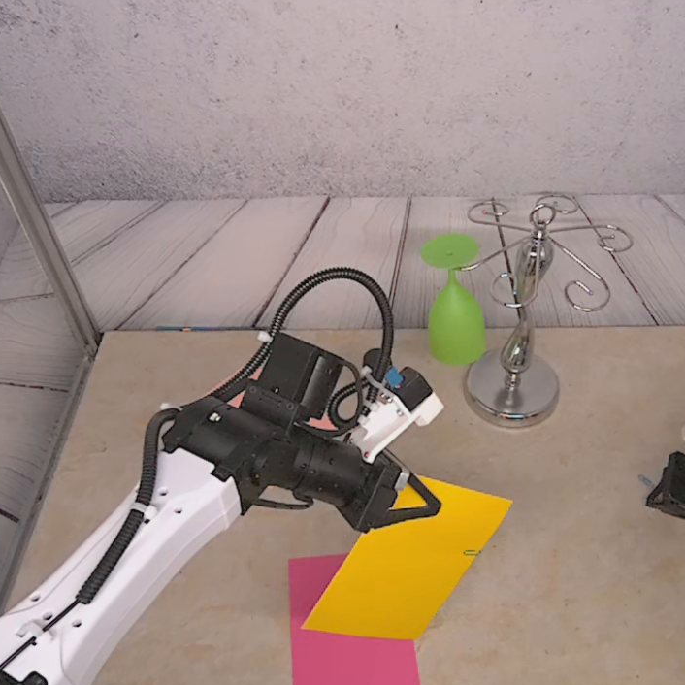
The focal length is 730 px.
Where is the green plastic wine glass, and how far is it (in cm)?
(456, 337), 101.6 cm
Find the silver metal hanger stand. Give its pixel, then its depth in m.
(553, 225), 0.925 m
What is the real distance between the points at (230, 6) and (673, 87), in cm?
57.0
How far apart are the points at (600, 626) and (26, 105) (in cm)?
99.5
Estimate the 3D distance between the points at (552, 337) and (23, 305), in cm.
83.2
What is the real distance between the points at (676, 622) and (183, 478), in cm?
67.5
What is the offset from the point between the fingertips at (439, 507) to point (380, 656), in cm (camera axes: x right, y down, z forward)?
-6.1, 20.8, 17.1
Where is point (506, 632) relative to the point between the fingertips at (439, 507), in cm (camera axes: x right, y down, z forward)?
9.5, 18.4, 18.7
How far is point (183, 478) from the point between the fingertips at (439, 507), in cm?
28.3
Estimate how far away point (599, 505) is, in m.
1.022
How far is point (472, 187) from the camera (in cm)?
107.4
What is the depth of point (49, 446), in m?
1.144
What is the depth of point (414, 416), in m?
0.667
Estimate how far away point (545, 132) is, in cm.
100.9
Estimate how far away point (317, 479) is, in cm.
63.1
